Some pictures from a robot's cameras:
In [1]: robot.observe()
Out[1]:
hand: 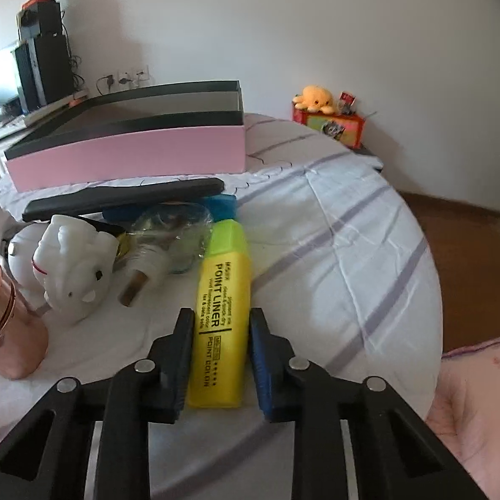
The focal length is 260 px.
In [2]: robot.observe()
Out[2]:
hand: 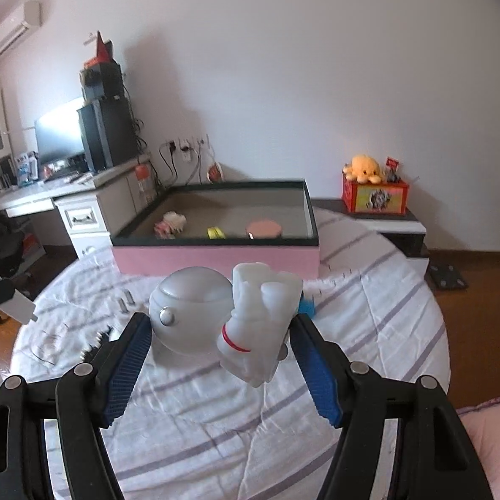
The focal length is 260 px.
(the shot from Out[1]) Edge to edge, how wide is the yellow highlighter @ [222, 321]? 2.3cm
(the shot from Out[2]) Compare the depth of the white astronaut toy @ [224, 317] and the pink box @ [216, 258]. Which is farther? The pink box
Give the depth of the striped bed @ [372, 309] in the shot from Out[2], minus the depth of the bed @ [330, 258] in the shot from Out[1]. 9.5cm
